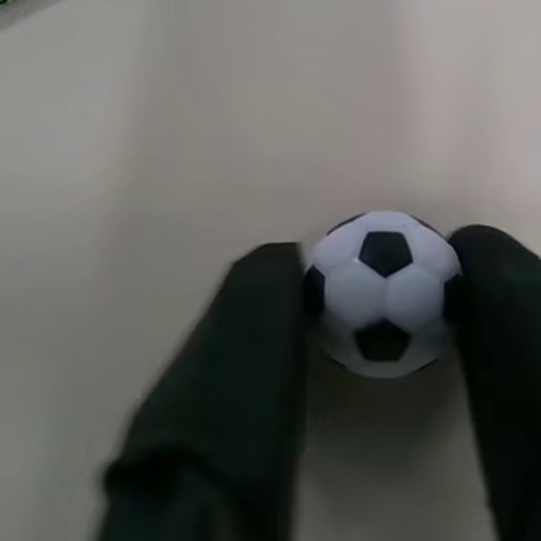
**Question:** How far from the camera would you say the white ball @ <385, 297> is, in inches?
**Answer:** 3.3 inches

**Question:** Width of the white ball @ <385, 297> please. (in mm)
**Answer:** 16 millimetres

